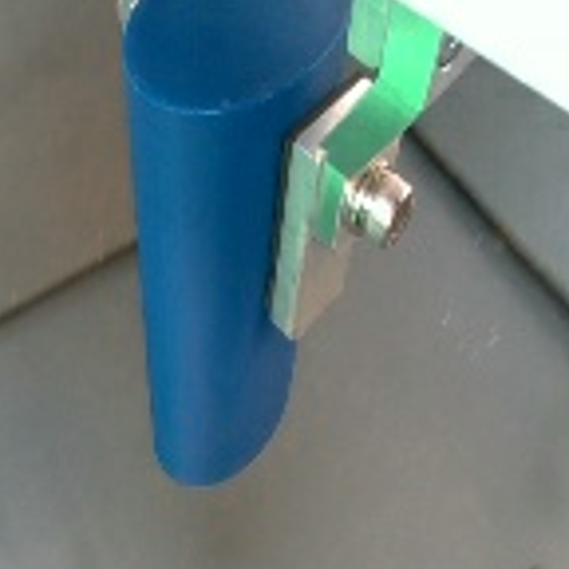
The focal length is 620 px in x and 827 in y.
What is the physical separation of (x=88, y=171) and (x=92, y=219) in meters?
0.018

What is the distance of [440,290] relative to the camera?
1.132ft

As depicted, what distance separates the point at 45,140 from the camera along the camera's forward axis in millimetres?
294

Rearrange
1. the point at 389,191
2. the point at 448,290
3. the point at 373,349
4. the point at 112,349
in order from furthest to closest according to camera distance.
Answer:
1. the point at 448,290
2. the point at 373,349
3. the point at 112,349
4. the point at 389,191

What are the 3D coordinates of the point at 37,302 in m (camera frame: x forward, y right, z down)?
(0.304, -0.126, 0.006)

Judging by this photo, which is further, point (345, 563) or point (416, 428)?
point (416, 428)

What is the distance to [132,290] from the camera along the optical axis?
0.316 m

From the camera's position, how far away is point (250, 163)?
124 mm

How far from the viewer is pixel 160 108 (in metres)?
0.115

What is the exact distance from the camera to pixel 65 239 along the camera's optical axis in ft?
0.993

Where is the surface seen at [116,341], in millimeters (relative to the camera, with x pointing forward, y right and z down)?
(299, -83, 21)

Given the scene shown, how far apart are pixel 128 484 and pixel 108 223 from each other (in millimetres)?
106

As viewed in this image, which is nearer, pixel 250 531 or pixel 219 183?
pixel 219 183

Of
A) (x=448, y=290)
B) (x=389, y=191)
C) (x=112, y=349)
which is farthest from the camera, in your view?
(x=448, y=290)

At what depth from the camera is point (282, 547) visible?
26.2 cm

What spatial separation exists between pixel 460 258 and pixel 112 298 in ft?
0.624

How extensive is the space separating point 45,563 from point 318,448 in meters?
0.127

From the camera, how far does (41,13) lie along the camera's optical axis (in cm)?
28.8

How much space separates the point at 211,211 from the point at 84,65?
20.4 centimetres

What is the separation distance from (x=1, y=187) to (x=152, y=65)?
0.655 ft

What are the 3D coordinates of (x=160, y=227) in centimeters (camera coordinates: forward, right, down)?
(13.6, -2.8, -0.9)

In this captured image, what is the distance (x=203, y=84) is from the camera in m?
0.116
